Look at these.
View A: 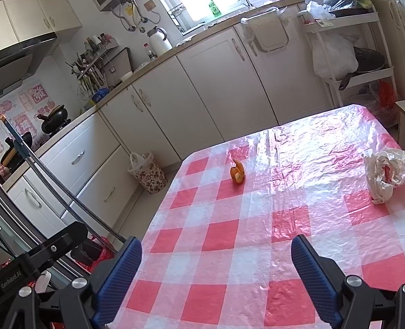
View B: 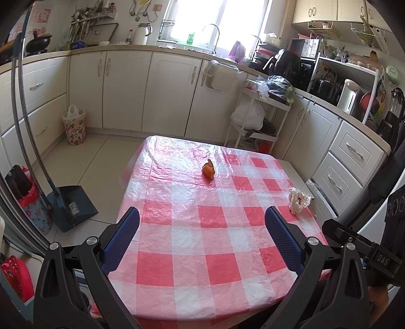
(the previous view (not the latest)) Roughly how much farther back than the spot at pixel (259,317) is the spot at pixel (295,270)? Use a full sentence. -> The additional distance from the camera to the spot at pixel (295,270), beyond the spot at pixel (259,317), is 0.028 m.
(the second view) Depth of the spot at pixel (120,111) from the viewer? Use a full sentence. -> The range from the camera to the spot at pixel (120,111) is 1.107 m.
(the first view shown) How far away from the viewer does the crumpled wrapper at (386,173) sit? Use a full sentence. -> The image puts the crumpled wrapper at (386,173) at a depth of 0.204 m.
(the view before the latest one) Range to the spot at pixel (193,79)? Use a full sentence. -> Measured from the camera, the spot at pixel (193,79) is 1.213 m away.
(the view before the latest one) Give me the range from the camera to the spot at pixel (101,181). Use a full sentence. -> From where the picture was taken, the spot at pixel (101,181) is about 1.358 m away.
